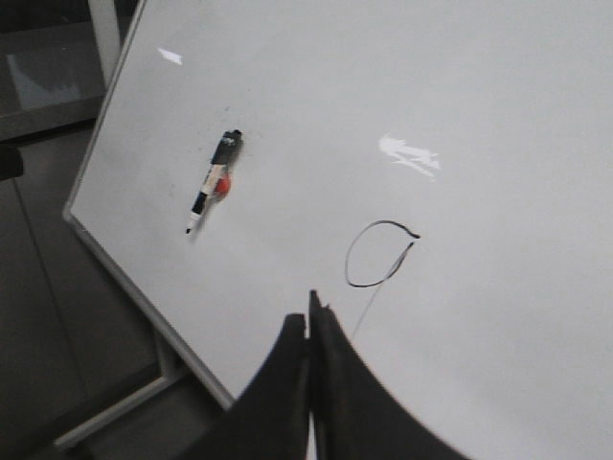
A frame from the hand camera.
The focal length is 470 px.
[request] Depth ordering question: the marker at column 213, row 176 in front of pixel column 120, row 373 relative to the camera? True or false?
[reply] true
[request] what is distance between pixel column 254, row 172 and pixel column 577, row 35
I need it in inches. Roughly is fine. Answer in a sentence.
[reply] The direct distance between pixel column 254, row 172 and pixel column 577, row 35 works out to 13 in.
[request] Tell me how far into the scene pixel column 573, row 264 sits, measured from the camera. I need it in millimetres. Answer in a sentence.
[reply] The camera is separated from pixel column 573, row 264 by 336 mm.
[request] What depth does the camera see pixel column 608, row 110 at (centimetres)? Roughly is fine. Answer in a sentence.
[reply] Seen from the camera, pixel column 608, row 110 lies at a depth of 33 cm.
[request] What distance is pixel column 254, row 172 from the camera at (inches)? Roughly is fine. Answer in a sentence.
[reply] The camera sees pixel column 254, row 172 at a depth of 22 in.
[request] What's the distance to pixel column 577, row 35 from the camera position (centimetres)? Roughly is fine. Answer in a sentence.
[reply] From where the picture was taken, pixel column 577, row 35 is about 35 cm away.
